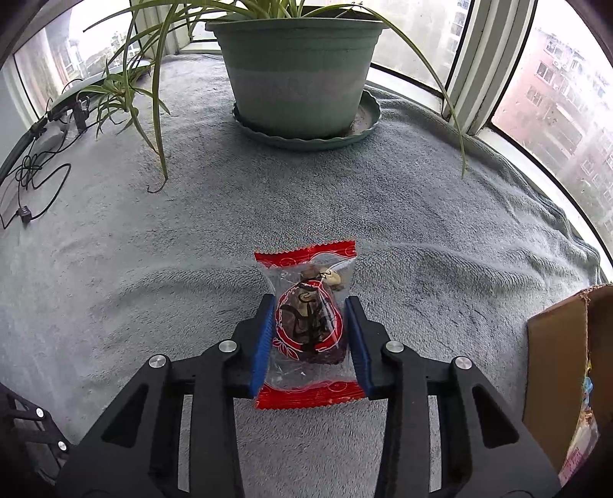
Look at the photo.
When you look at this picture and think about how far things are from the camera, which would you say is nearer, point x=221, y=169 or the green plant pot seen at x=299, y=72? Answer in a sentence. The green plant pot seen at x=299, y=72 sits closer.
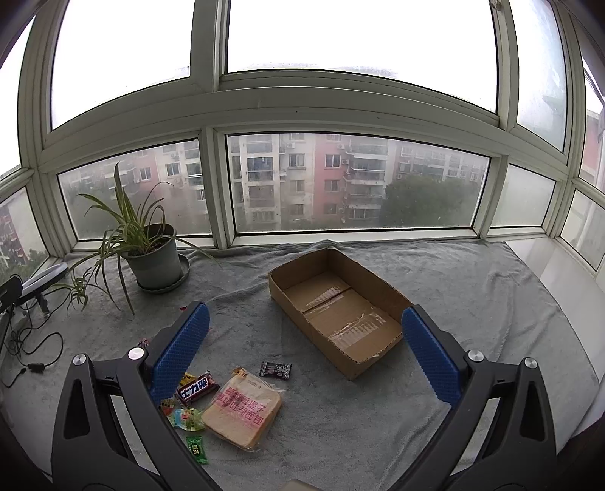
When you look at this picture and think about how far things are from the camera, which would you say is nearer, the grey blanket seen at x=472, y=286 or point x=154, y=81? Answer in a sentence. Point x=154, y=81 sits closer.
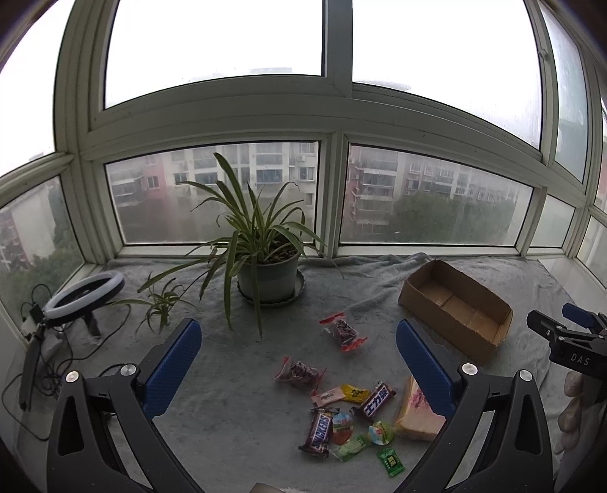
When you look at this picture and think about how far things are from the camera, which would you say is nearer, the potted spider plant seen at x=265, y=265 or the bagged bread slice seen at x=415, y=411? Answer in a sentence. The bagged bread slice sits closer.
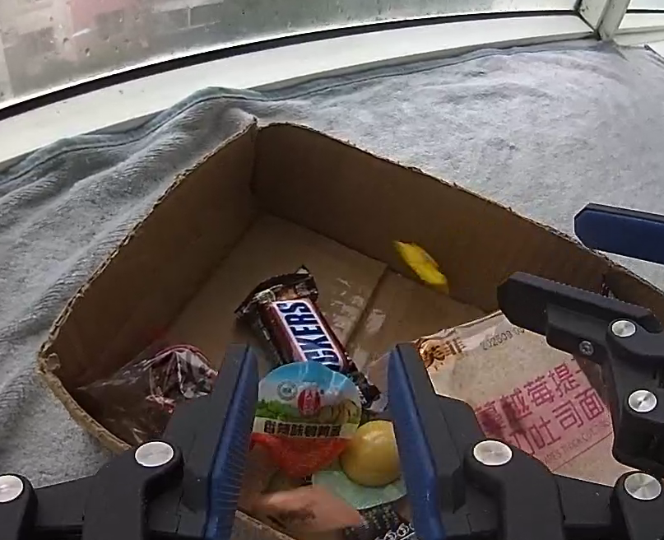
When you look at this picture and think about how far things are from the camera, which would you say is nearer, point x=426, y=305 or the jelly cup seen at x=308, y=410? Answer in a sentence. The jelly cup seen at x=308, y=410 sits closer.
